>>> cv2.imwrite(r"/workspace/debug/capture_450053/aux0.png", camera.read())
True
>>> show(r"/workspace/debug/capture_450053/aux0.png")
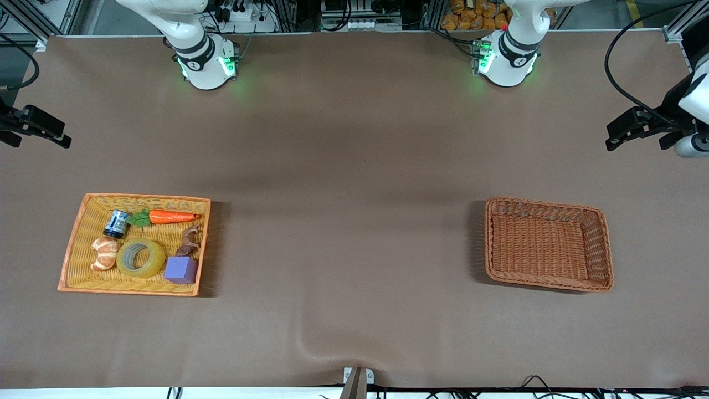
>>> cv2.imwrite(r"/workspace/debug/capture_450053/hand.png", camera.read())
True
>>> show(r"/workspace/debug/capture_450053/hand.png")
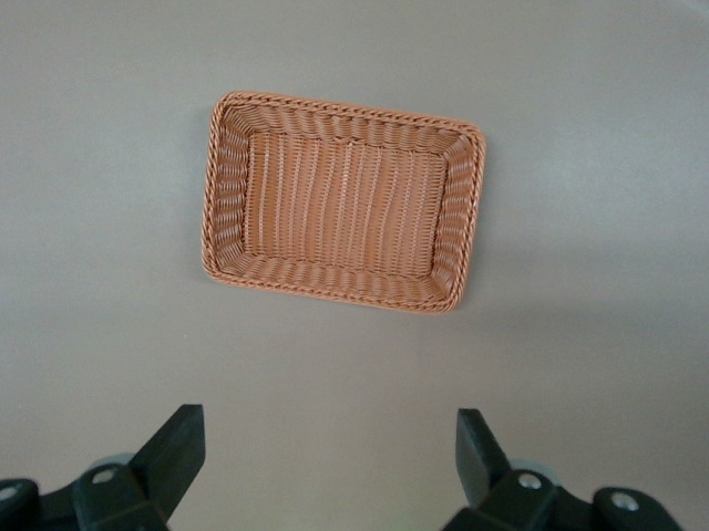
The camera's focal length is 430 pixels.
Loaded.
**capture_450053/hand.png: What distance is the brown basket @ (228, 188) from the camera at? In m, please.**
The brown basket @ (228, 188) is at a depth of 0.57 m.

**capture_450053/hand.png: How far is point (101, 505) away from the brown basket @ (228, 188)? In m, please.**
The real-world distance between point (101, 505) and the brown basket @ (228, 188) is approximately 0.52 m.

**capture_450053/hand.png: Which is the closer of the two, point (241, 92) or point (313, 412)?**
Comparing how far point (241, 92) and point (313, 412) are from the camera, the nearer is point (241, 92).

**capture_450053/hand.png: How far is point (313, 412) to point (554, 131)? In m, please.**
The distance of point (313, 412) from point (554, 131) is about 0.53 m.

